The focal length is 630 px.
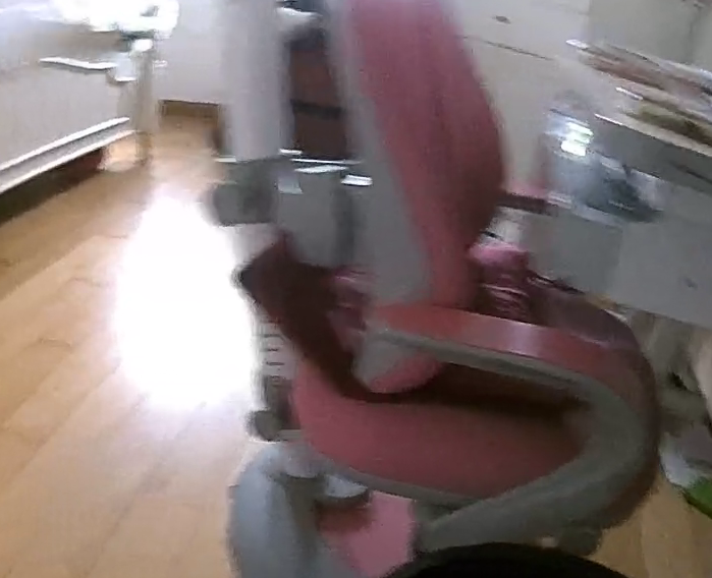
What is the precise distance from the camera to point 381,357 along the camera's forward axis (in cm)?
60.8

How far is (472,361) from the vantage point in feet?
1.541

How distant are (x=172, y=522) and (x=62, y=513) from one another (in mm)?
212

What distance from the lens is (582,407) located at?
1.844ft

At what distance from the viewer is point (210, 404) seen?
1305 millimetres

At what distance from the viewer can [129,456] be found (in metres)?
1.133

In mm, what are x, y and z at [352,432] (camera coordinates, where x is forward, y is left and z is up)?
(627, 5, -145)

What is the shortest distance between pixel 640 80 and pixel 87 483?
4.125 ft

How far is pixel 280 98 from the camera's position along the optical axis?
0.715m

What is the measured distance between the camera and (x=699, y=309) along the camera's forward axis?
393 mm

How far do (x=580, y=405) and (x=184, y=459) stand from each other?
0.820m

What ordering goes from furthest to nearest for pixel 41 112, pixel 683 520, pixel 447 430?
1. pixel 41 112
2. pixel 683 520
3. pixel 447 430

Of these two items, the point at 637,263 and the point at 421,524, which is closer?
the point at 637,263

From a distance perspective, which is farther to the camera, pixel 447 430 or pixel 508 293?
pixel 508 293

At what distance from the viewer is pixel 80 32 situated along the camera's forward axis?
207.4cm

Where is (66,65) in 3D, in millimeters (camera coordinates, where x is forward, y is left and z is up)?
(2073, 1104, 866)

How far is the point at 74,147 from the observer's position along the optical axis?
91.57 inches

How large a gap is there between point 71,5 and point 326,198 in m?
2.019

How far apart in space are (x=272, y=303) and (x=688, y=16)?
236.2cm

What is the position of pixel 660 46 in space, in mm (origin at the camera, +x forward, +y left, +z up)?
(2185, -1136, 1036)

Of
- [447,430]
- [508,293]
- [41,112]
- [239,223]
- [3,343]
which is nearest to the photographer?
[447,430]

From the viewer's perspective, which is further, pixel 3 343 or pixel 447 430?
pixel 3 343

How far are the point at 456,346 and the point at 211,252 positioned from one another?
161.7 centimetres
